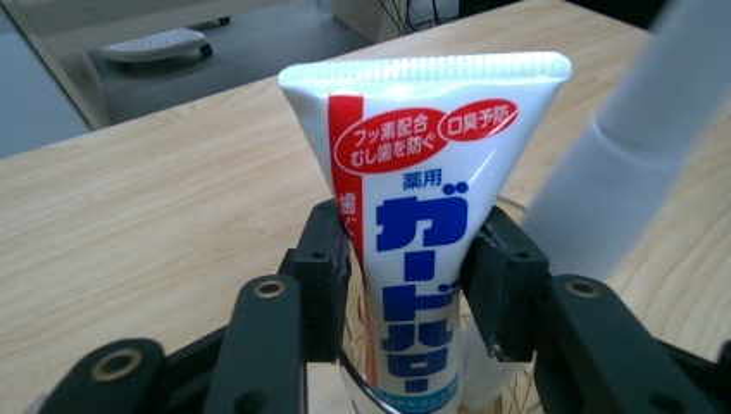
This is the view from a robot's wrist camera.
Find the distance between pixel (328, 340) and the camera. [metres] The depth is 0.078m.
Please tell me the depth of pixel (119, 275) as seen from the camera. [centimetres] About 22.7cm from the camera.
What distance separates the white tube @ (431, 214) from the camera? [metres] The camera is 0.081m from the white tube @ (431, 214).
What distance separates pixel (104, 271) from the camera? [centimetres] It's about 22.9cm away.
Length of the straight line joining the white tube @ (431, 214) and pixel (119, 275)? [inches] ~8.8in
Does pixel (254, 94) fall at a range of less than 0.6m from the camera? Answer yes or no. yes
